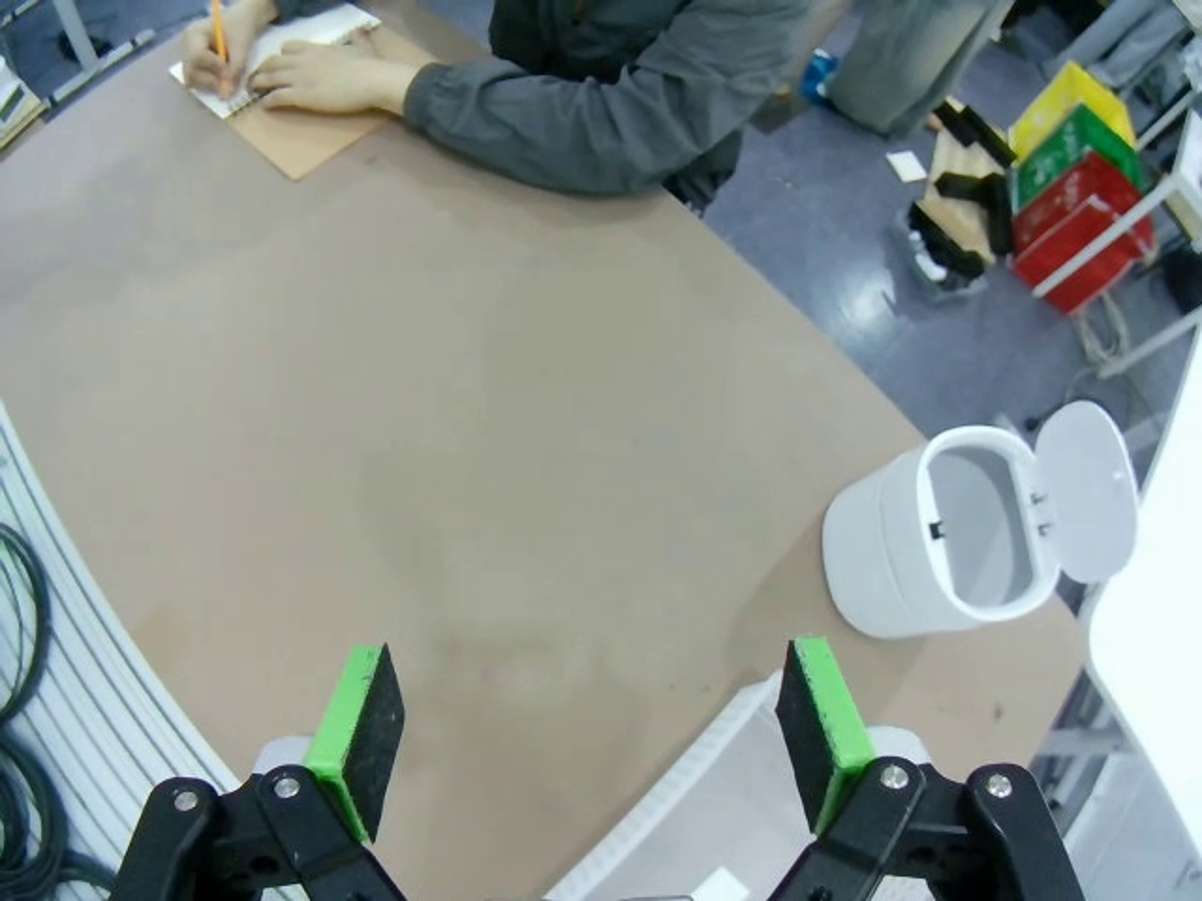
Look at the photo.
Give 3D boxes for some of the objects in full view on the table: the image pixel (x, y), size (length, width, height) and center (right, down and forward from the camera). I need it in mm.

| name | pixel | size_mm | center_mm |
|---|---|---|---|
| white trash bin | [973, 526] | [137, 130, 224] | [254, 53, 421] |

